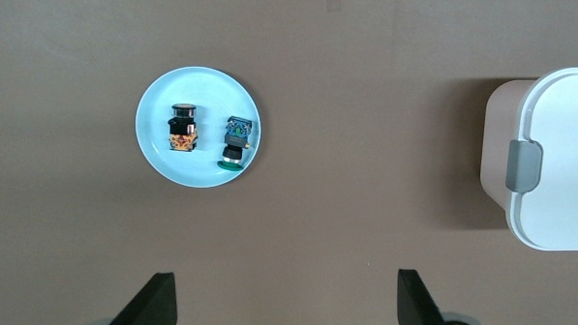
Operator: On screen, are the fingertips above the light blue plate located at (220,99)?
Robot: no
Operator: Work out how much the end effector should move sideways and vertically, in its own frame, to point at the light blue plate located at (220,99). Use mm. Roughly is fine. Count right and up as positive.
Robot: [-131, 83]
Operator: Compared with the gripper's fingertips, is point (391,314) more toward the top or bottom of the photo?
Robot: bottom
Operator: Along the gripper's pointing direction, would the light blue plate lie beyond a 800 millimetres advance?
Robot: no
